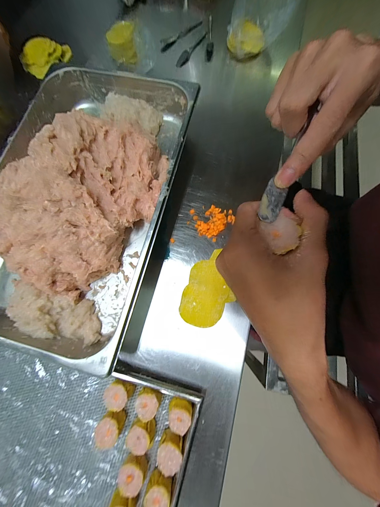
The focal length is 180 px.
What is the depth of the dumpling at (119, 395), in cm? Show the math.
Opposite edges: (125, 381), (107, 410)
Physical span ≈ 5.3 cm
Span in the image = √((125 − 107)² + (410 − 381)²) = 34 px
Depth = focal length × physical span ÷ span in the image = 180 × 5.3 ÷ 34 = 28.1 cm
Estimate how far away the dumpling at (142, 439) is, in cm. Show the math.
Opposite edges: (138, 418), (138, 455)
Physical span ≈ 5.6 cm
Span in the image = 455 − 418 = 37 px
Depth = focal length × physical span ÷ span in the image = 180 × 5.6 ÷ 37 = 27.2 cm
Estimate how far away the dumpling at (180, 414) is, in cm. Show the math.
Opposite edges: (181, 398), (179, 435)
Physical span ≈ 5.7 cm
Span in the image = √((181 − 179)² + (435 − 398)²) = 37 px
Depth = focal length × physical span ÷ span in the image = 180 × 5.7 ÷ 37 = 27.7 cm
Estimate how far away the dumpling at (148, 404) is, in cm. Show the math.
Opposite edges: (152, 389), (141, 420)
Physical span ≈ 5.1 cm
Span in the image = √((152 − 141)² + (420 − 389)²) = 33 px
Depth = focal length × physical span ÷ span in the image = 180 × 5.1 ÷ 33 = 27.8 cm
